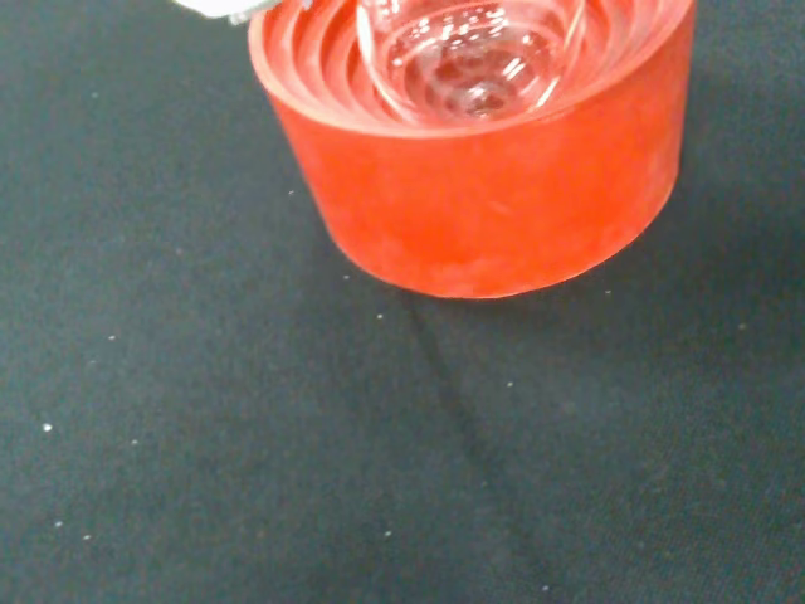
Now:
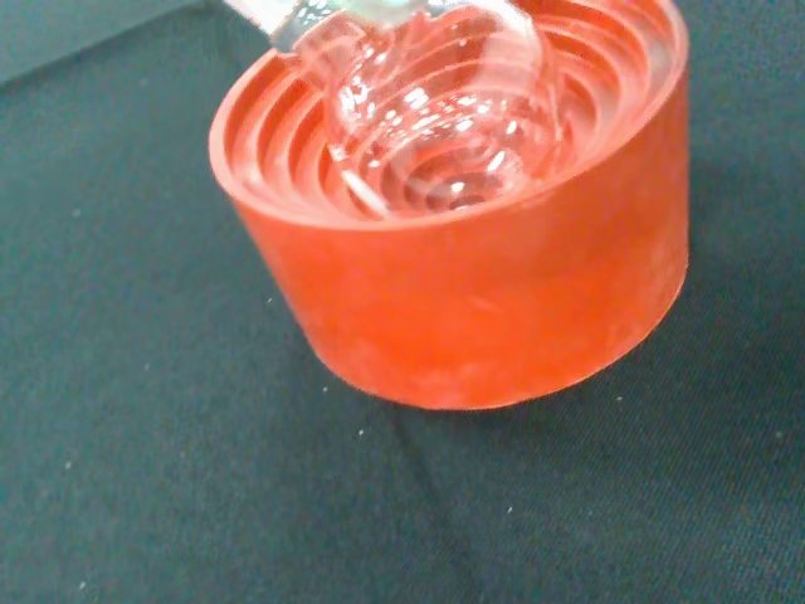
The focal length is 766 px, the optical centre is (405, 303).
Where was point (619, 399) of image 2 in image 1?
[608, 292]
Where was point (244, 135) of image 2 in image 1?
[279, 34]
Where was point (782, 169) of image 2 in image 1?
[770, 85]
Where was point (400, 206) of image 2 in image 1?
[422, 108]
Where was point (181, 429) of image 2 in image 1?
[215, 308]
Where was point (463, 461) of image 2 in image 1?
[470, 343]
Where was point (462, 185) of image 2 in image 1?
[480, 90]
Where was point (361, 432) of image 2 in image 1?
[380, 316]
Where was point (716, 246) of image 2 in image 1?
[704, 156]
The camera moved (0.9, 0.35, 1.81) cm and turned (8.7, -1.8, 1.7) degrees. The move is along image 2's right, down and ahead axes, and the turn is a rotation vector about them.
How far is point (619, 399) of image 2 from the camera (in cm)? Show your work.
Same point in image 1: (608, 292)
Lens distortion: small
With the camera's turn undone = (608, 292) rotated by (-8.7, 1.8, -1.7) degrees = (637, 403)
Shift in x = 637 - 619 = 18 px
Pixels from centre = 637 - 405 = 232 px
Depth = (focal length × move right - pixels from centre × move ahead) / shift = (766 × 0.9 - 232 × 1.81) / 18 = (689.4 - 419.92) / 18 = 269.48 / 18 = 15.0 cm
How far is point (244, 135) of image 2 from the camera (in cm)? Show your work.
Same point in image 1: (279, 34)
Lens distortion: small
With the camera's turn undone = (279, 34) rotated by (-8.7, 1.8, -1.7) degrees = (302, 163)
Shift in x = 302 - 244 = 58 px
Pixels from centre = 302 - 405 = -103 px
Depth = (focal length × move right - pixels from centre × move ahead) / shift = (766 × 0.9 - (-103) × 1.81) / 58 = (689.4 - (-186.43)) / 58 = 875.83 / 58 = 15.1 cm
